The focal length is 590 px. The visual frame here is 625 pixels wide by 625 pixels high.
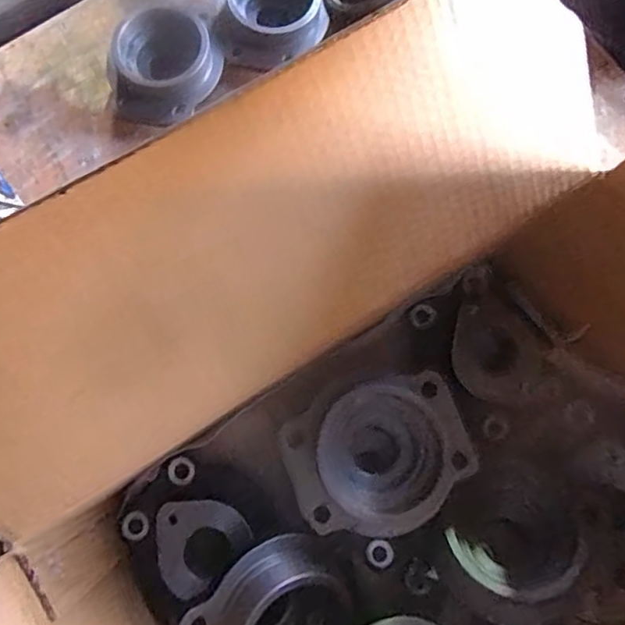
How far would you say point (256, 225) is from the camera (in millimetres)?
249

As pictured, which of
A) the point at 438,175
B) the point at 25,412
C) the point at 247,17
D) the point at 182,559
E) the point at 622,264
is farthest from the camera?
the point at 247,17

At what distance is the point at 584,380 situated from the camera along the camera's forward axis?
18.00 inches

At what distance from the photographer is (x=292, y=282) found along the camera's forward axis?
0.272 meters

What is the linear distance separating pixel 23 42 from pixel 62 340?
45.5 centimetres

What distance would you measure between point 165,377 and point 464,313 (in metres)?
0.269

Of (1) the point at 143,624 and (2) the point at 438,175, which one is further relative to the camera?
(1) the point at 143,624

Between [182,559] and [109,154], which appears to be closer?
[182,559]

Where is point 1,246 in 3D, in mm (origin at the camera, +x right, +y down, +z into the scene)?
(-114, -24, 205)

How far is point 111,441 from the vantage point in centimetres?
26.8

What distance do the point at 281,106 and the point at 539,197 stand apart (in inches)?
6.43

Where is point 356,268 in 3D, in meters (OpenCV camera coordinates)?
(0.020, -0.022, 0.285)

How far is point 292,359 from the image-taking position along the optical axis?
29.7cm

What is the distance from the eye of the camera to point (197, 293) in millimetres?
254

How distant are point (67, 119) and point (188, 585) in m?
0.413

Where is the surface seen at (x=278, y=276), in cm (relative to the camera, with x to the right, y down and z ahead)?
(-1.6, -1.7, 26.6)

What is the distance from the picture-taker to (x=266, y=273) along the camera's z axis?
0.263 m

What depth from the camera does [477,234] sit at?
315 mm

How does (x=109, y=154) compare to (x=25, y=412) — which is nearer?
(x=25, y=412)

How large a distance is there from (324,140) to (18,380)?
6.39 inches

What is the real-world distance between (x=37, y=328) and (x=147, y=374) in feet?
0.173

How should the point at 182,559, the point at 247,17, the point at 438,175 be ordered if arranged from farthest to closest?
the point at 247,17 > the point at 182,559 > the point at 438,175

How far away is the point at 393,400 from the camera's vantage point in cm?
42.1
